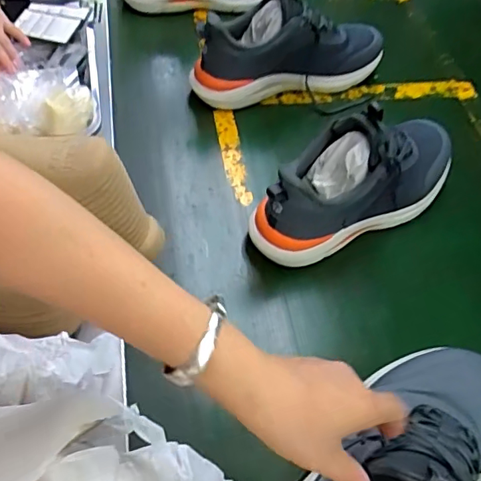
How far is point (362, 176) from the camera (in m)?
0.586
